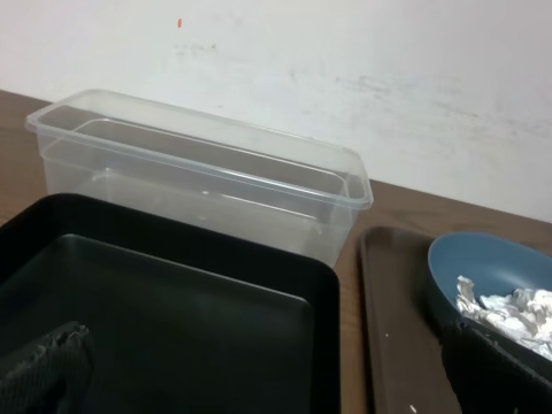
The left/right displacement of the black tray at (207, 308) relative to the tool tip is 48mm left.
The approach depth from the fingertips to the black tray at (207, 308) is about 174mm.
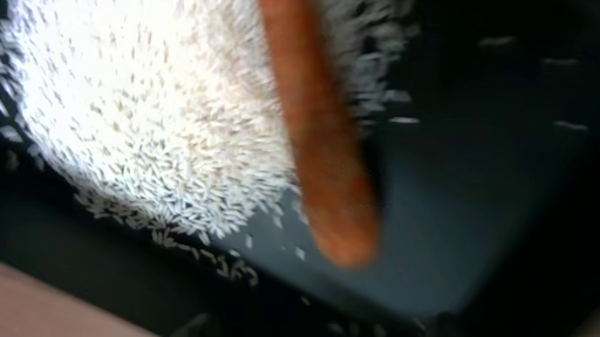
The left/right displacement of the rice at (137, 70) relative to the tool tip is 72mm left.
The approach depth from the fingertips to the rice at (137, 70) is about 86mm.
